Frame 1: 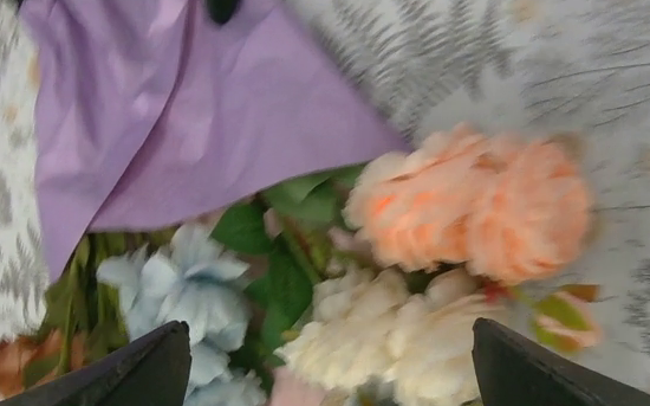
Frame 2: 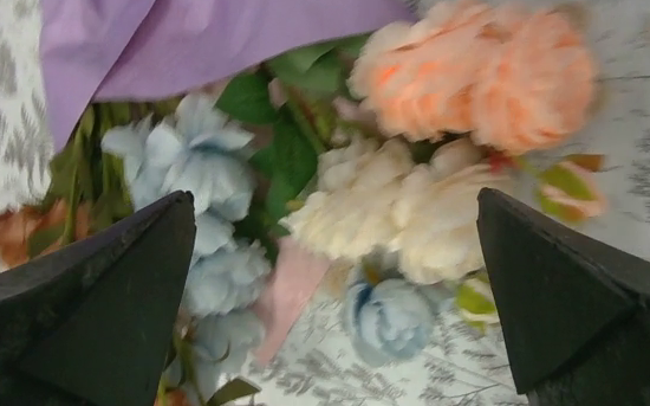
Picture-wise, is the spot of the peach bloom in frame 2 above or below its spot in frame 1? Above.
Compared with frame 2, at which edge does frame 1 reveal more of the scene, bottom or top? Top.
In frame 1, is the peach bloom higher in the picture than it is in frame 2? No.
